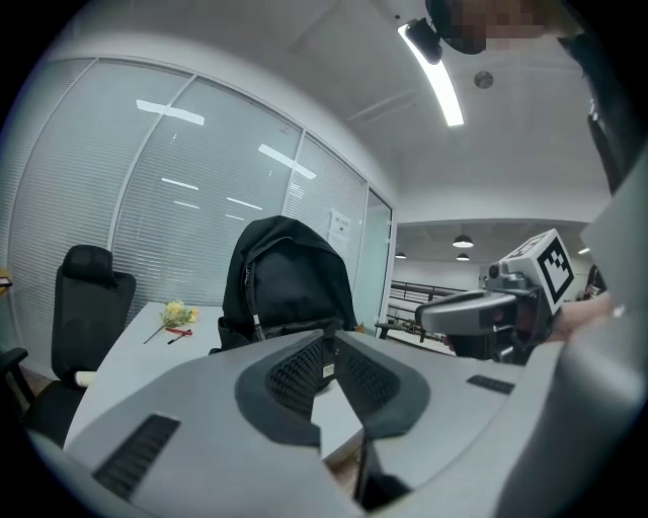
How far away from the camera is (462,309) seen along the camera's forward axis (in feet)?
0.353

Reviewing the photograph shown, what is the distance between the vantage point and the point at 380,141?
6.848 ft

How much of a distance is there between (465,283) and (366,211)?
11.432ft

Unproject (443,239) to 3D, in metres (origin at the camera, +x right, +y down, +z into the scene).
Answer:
(2.996, -0.476, 3.281)

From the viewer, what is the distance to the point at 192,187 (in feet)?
2.344

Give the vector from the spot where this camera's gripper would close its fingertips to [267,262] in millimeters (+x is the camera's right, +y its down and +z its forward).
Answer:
(-132, -44, 209)

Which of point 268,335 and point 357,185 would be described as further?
point 357,185

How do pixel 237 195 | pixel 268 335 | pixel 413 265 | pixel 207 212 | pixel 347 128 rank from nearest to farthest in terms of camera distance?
pixel 268 335
pixel 207 212
pixel 237 195
pixel 347 128
pixel 413 265

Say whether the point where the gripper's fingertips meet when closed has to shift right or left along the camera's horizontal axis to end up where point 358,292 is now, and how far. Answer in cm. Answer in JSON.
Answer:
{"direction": "right", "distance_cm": 44.2}

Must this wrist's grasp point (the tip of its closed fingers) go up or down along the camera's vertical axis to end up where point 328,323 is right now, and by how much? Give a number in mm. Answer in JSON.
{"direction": "down", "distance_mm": 115}

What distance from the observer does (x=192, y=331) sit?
485 millimetres

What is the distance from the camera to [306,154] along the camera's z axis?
1269 mm

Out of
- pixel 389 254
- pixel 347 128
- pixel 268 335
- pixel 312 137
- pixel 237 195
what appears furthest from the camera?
pixel 389 254

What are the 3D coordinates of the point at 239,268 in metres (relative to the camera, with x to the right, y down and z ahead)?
(-0.176, 0.022, 0.289)

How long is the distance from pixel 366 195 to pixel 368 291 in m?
1.345

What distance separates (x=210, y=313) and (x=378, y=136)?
3.038m

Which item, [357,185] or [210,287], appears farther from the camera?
[357,185]

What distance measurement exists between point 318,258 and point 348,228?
4.644ft

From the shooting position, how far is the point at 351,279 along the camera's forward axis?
1828 mm

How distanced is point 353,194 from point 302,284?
1.692 meters

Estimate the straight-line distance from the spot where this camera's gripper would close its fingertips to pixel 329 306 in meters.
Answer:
0.286

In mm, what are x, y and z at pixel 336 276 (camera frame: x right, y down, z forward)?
(29, 48, 387)

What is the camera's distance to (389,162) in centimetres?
236.9

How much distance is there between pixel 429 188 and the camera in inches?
86.80

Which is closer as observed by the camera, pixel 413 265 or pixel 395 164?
pixel 395 164

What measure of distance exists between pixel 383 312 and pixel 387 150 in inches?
109.43

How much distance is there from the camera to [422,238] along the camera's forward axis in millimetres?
3430
